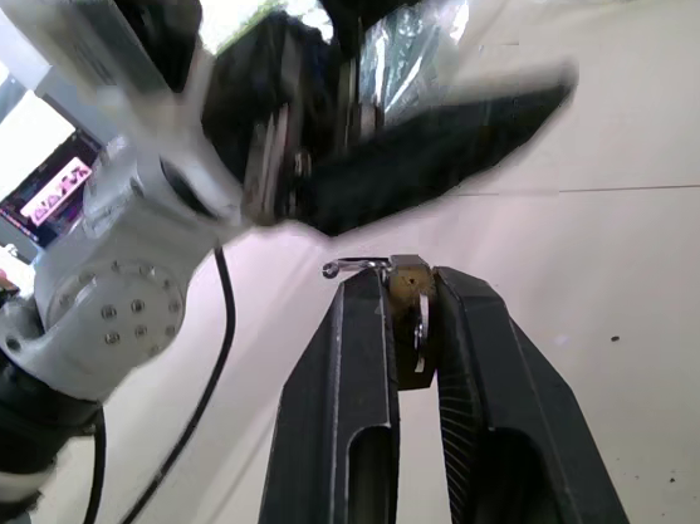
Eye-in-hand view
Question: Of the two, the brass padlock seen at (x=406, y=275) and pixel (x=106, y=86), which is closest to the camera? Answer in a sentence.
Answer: The brass padlock seen at (x=406, y=275) is nearer.

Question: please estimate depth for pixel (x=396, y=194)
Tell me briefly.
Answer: About 124 mm.

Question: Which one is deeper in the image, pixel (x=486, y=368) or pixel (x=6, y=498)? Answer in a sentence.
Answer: Pixel (x=6, y=498) is farther.

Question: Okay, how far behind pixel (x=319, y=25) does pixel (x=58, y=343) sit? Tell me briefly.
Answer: 29 mm behind.

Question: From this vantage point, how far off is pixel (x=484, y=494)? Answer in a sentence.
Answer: I'd say 65 mm.

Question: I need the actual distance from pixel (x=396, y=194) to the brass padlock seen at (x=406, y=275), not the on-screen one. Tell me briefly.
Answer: Somewhere around 36 mm.

